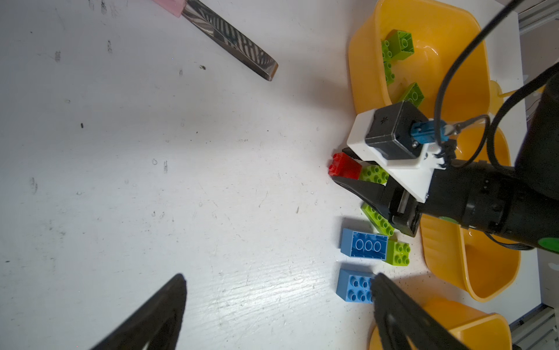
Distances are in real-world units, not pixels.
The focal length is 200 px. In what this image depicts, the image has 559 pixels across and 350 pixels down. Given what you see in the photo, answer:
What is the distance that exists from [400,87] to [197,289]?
1.317 feet

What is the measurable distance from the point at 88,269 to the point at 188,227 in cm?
8.5

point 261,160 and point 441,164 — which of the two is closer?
point 441,164

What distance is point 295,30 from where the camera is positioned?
0.871ft

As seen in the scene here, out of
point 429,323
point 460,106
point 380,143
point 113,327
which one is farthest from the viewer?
point 460,106

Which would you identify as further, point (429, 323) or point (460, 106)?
point (460, 106)

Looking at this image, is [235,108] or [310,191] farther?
[310,191]

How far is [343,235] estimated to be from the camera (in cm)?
27.0

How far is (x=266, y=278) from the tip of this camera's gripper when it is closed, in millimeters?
157

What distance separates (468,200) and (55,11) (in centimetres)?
39.2

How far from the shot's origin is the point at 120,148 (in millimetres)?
188

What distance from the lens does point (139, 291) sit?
0.188 meters

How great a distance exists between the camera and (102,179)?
0.182 meters

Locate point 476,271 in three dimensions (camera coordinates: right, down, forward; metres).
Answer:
(0.345, 0.165, 0.342)

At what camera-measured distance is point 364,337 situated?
0.931ft

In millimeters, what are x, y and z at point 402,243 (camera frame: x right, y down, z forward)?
(185, 102, 294)

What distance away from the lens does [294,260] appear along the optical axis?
0.249 meters

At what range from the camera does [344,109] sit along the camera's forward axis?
0.951ft

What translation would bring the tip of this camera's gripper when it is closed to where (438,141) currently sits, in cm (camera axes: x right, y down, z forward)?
(10.2, -6.8, 3.0)

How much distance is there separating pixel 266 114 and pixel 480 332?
486 mm

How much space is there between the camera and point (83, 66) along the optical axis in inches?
7.11

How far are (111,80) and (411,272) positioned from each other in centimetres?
46.8

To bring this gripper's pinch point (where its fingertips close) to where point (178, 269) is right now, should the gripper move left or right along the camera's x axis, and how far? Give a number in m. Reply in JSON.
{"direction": "left", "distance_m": 0.102}

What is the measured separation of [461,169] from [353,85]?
0.169 meters

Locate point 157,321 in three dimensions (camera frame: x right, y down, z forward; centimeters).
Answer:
(-4.5, 5.2, 7.3)

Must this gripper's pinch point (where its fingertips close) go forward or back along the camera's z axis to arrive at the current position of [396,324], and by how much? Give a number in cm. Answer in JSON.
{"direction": "back", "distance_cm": 1.7}

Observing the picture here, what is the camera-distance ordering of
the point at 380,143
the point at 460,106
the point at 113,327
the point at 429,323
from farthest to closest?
the point at 460,106 → the point at 113,327 → the point at 380,143 → the point at 429,323
